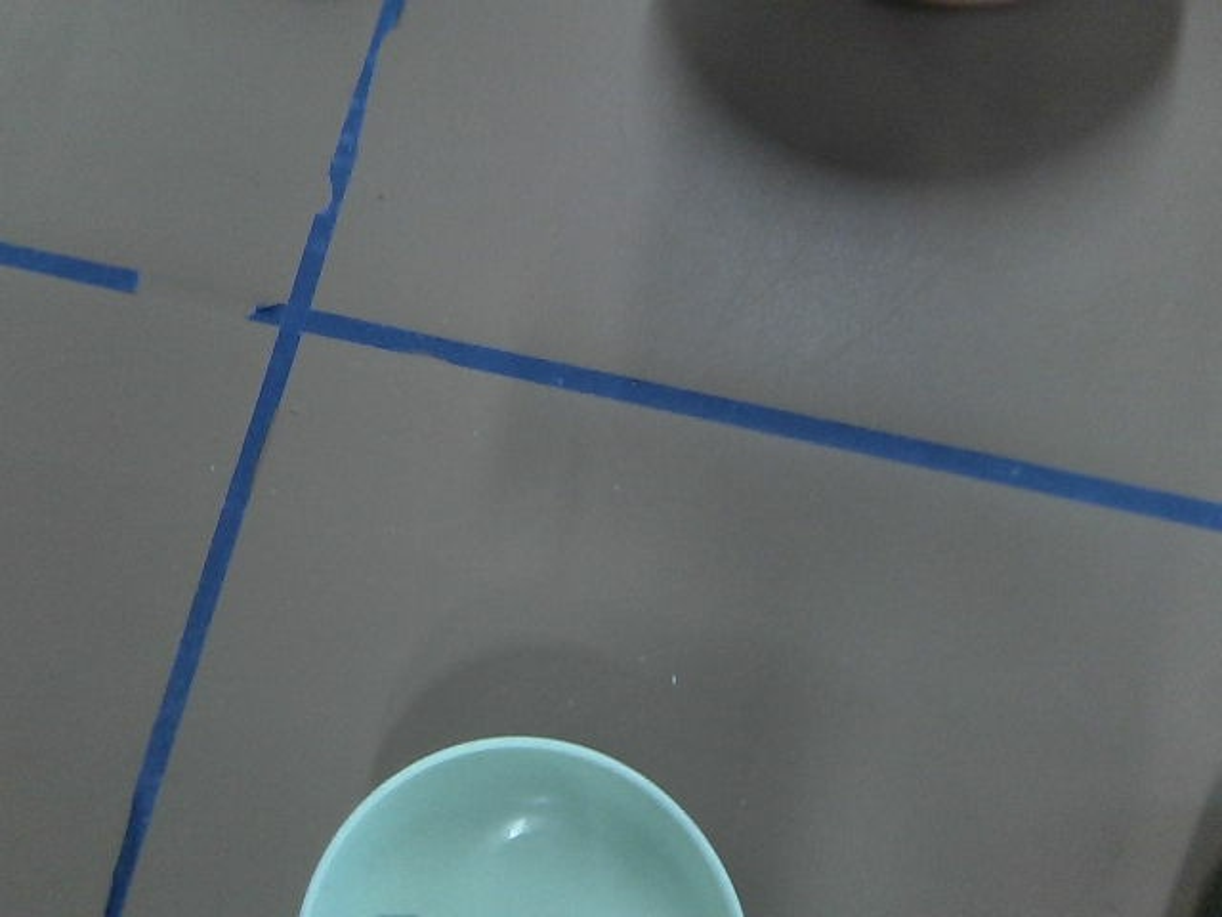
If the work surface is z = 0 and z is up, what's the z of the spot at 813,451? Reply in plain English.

It's 0 mm up.

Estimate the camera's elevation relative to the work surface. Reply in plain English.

It's 329 mm up.

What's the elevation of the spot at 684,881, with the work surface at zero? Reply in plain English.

Its height is 23 mm.

